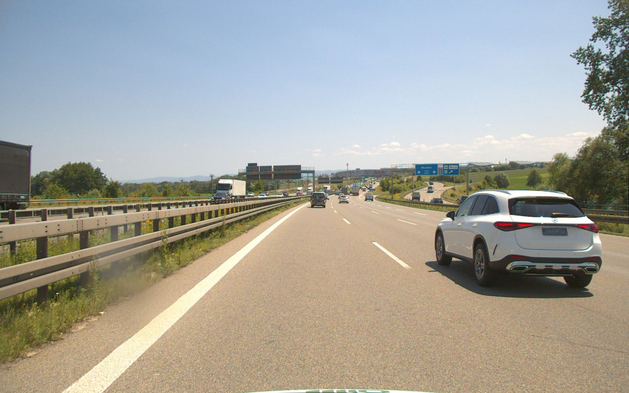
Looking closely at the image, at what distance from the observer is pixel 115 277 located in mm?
9000

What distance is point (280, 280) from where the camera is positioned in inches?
381

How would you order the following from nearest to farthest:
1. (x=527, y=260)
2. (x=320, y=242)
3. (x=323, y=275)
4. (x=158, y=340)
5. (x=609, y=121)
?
1. (x=158, y=340)
2. (x=527, y=260)
3. (x=323, y=275)
4. (x=320, y=242)
5. (x=609, y=121)

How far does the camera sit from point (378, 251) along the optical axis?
1491cm

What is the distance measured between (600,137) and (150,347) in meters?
79.1

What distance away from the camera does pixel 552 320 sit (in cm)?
674

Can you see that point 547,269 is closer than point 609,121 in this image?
Yes

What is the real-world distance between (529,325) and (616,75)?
68.9 metres

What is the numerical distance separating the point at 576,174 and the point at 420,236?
6008 cm

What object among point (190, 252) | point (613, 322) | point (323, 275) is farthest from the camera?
point (190, 252)

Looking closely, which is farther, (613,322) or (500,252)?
(500,252)

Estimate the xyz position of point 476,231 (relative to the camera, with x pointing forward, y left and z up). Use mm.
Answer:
(9717, -2880, -675)

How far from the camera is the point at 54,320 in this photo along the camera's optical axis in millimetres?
5881

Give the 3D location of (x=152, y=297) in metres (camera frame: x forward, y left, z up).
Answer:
(7.78, 2.45, -1.46)

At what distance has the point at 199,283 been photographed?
9071mm

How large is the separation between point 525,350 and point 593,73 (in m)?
72.5

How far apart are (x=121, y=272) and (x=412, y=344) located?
6159mm

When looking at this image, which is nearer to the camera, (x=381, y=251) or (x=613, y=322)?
(x=613, y=322)

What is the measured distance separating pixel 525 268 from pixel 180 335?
15.6ft

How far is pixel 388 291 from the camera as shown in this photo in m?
8.64

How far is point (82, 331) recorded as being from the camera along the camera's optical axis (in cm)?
600

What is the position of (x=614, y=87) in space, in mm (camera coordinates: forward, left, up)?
(68694, -38315, 13130)

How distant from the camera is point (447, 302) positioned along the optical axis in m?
7.81
